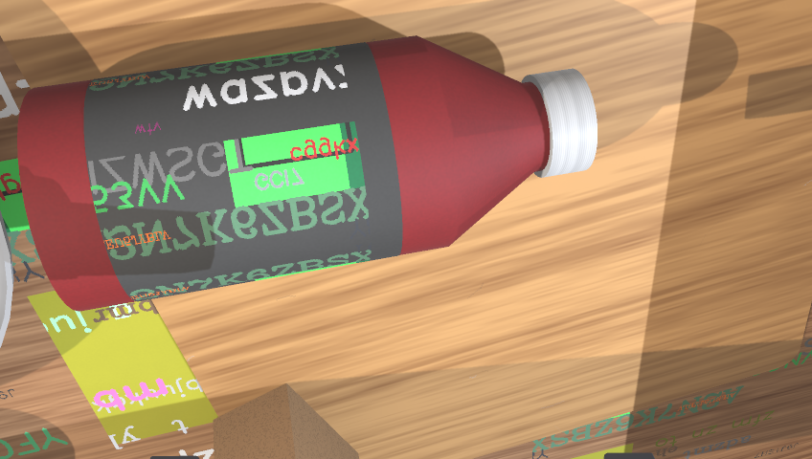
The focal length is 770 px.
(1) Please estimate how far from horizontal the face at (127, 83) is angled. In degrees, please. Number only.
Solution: 85
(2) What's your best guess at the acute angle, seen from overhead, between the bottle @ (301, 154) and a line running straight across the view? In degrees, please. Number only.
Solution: 3
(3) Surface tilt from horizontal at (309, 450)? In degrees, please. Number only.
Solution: 90
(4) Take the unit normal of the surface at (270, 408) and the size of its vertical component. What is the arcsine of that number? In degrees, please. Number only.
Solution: 0
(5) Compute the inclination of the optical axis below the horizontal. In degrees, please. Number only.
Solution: 50
